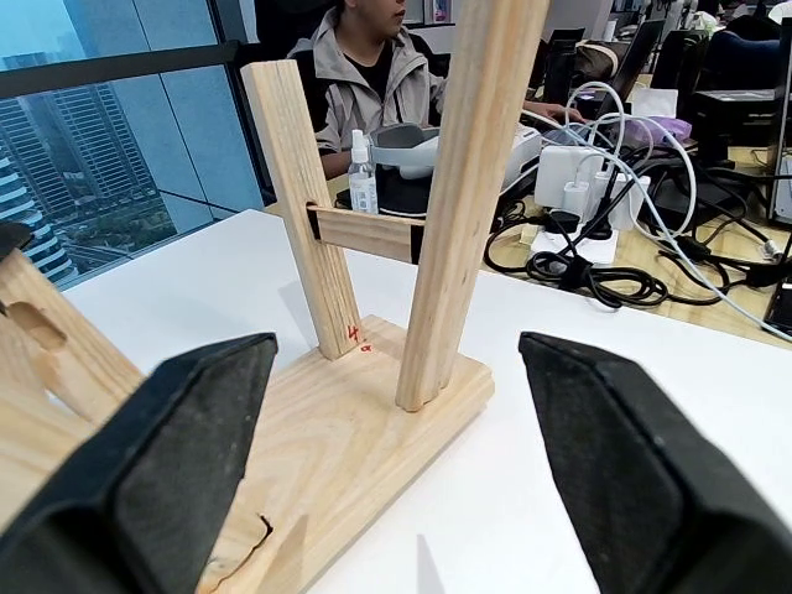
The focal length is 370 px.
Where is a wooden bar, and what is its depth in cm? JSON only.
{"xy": [274, 86], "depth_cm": 20.5}
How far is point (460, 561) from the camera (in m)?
0.211
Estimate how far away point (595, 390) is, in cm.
6.6
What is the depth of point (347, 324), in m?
0.291
